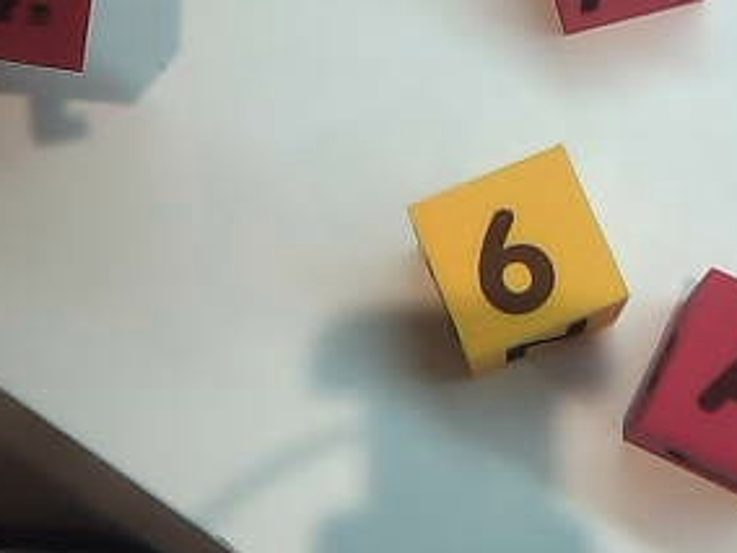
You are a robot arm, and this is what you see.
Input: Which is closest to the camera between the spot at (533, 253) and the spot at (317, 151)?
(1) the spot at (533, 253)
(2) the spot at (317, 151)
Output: 1
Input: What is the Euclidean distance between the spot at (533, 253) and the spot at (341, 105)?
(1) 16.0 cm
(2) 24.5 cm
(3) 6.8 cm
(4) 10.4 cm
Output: 4
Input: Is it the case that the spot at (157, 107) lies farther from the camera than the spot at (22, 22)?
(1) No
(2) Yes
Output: 2
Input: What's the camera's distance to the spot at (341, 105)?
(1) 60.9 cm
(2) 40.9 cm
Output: 2
